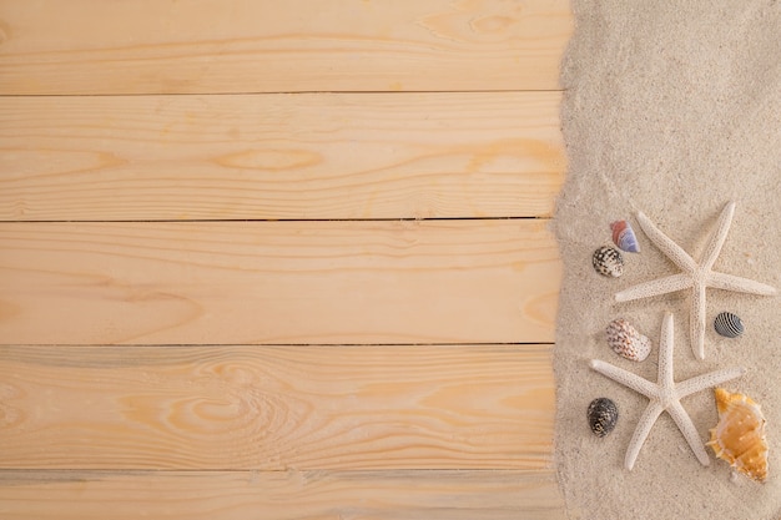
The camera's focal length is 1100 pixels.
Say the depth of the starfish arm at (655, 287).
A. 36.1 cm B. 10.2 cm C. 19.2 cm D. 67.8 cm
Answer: D
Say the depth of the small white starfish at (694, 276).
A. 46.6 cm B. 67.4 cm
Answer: B
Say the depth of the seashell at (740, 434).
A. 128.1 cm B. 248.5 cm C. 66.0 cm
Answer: C
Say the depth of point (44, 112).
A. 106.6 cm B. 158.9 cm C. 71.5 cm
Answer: C
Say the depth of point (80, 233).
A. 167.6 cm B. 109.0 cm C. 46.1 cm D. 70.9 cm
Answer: D
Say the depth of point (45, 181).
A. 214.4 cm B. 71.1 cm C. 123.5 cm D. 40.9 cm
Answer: B
